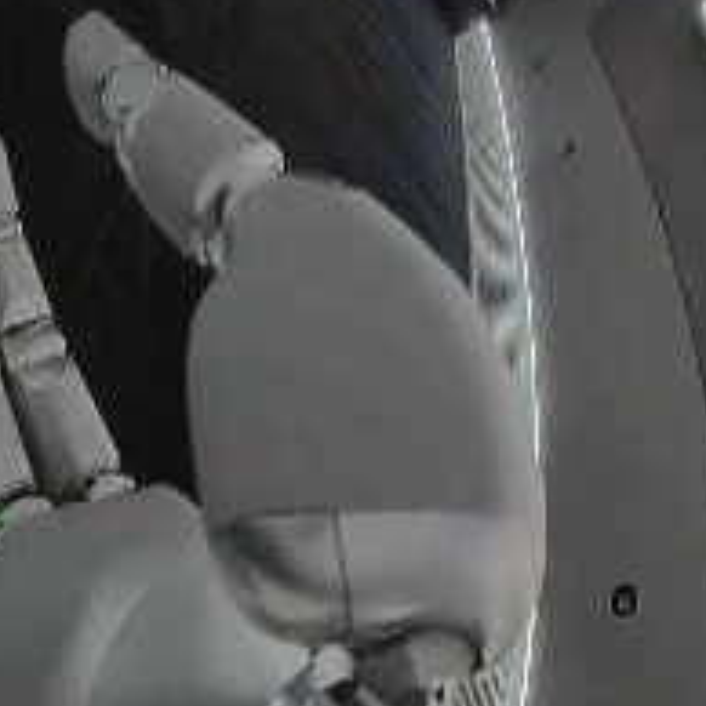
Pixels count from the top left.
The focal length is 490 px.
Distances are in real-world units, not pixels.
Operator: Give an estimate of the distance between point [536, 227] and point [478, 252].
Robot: 0.30 m
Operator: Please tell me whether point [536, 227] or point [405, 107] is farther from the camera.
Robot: Point [536, 227]
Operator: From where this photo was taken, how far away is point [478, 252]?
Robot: 2.49 m
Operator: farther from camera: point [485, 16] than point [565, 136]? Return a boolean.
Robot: True
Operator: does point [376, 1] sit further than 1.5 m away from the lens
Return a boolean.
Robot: True
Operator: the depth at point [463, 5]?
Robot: 2.92 m
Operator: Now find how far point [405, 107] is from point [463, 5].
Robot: 1.40 m
